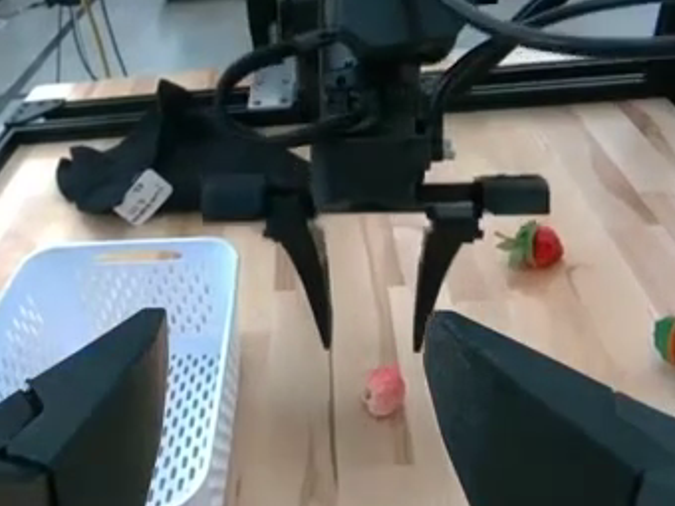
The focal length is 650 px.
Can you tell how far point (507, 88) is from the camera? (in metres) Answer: about 1.120 metres
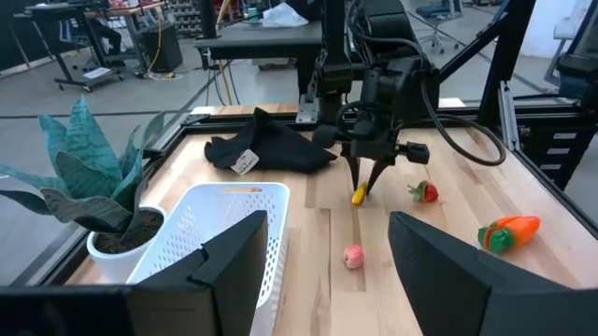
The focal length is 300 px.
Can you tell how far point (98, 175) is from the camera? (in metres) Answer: about 0.373 metres
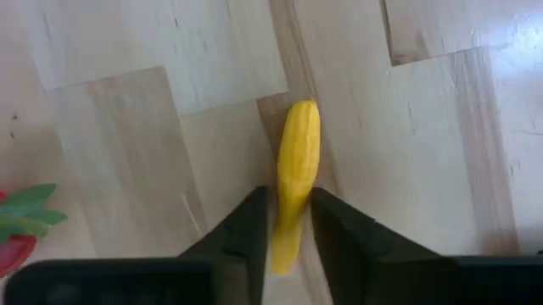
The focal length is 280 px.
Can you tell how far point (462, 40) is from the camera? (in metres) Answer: about 0.107 metres
